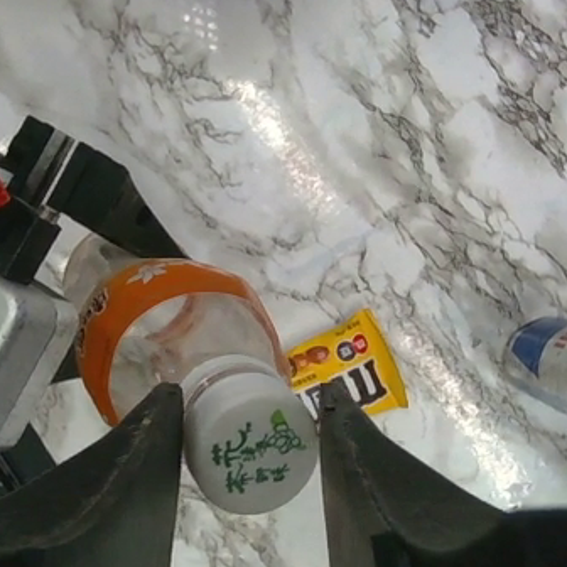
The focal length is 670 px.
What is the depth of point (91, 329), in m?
0.19
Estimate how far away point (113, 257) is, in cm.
22.6
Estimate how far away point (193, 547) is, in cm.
43.5
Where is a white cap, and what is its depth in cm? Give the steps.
Position in the image: (248, 427)
Edge pixels: (247, 357), (254, 514)
Size in pixels = √((254 − 247)² + (514 − 357)²) = 157 px
Actual size ≈ 3.5 cm
Depth = focal length × actual size ÷ size in pixels = 670 × 3.5 ÷ 157 = 14.9 cm
